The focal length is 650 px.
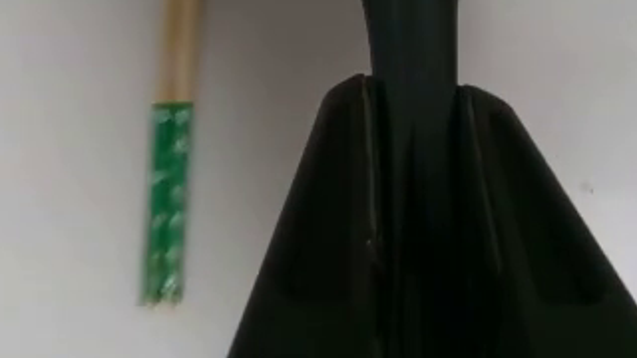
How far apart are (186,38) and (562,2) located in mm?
143

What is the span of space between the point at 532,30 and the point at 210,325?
6.81 inches

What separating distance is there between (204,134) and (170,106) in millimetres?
17

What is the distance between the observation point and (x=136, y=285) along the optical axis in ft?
0.893

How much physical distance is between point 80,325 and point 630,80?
0.237 meters

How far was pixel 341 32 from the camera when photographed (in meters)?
0.247

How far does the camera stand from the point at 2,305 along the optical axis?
10.56 inches

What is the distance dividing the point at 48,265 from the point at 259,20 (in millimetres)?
127

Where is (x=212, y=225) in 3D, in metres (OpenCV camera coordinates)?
(-0.041, 0.018, 0.260)

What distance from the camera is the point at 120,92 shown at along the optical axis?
0.838 ft

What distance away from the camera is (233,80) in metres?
0.253

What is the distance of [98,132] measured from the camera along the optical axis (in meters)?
0.258

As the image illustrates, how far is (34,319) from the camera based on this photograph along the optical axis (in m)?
0.269

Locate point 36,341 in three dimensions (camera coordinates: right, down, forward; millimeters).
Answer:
(-110, 63, 270)

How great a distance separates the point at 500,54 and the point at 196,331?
0.163 meters

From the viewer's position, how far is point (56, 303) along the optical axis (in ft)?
0.883

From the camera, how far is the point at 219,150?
0.840ft

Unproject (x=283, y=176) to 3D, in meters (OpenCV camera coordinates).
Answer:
(-0.014, -0.002, 0.260)
